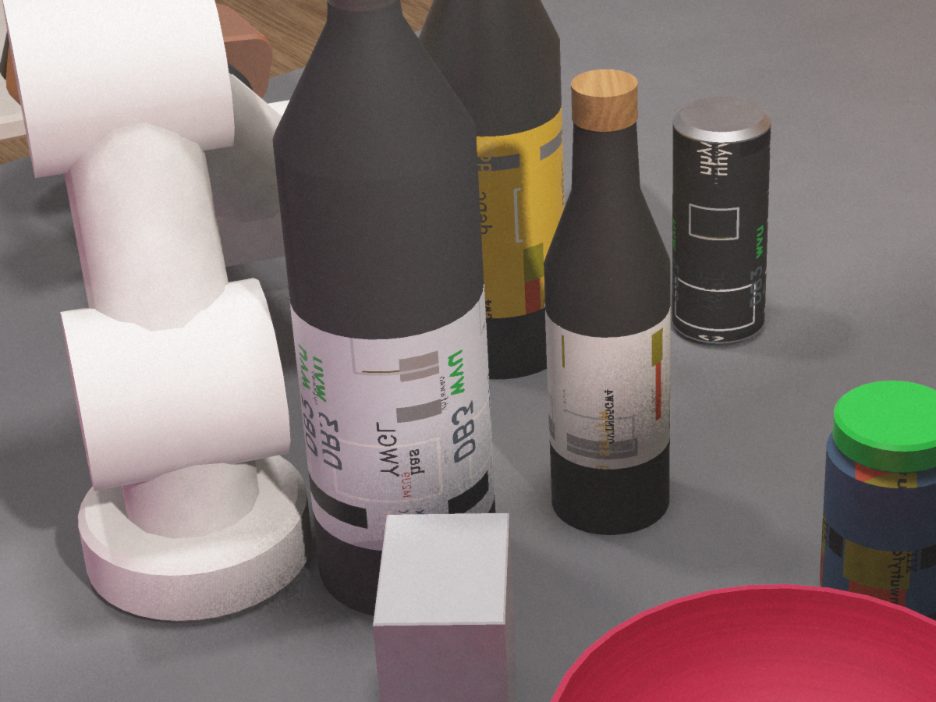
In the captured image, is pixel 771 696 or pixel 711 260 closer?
pixel 771 696

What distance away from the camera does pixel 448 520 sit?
0.891 m

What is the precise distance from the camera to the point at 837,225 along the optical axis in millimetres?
1277

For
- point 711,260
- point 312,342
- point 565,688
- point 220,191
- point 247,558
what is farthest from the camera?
point 711,260

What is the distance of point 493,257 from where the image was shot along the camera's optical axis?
1103mm

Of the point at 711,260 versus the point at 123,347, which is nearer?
the point at 123,347

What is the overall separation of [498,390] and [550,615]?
7.81 inches

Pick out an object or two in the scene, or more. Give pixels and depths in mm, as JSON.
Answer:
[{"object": "jar", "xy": [882, 495], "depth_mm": 905}, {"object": "can", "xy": [720, 219], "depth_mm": 1116}]

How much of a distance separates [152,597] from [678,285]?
1.188 ft

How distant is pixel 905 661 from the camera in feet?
2.862

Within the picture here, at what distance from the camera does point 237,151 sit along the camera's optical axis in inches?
40.00

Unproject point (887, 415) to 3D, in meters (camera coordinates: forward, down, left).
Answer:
(0.914, 0.029, -0.187)

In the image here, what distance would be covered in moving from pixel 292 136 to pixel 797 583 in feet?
1.074

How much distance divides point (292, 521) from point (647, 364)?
0.186 meters

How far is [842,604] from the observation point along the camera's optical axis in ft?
2.898

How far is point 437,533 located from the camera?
0.883 metres

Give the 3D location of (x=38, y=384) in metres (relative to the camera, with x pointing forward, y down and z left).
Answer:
(1.164, 0.019, 0.244)

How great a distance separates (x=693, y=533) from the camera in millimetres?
1015
